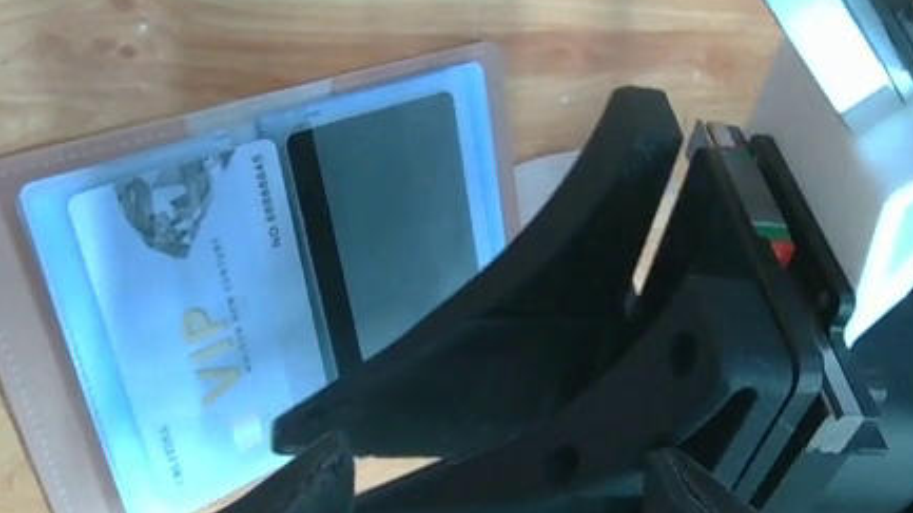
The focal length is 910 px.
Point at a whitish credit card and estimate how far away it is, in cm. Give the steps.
Pixel: (186, 233)
Opposite edges: (114, 354), (313, 316)
Size in the image = √((313 - 114)² + (354 - 316)²) = 203 px
Real size ≈ 5.5 cm
Distance from the camera = focal length × real size / size in the image = 910 × 5.5 / 203 = 24.7 cm
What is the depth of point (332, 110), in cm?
24.8
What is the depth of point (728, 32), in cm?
35.1
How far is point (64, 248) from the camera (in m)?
0.215
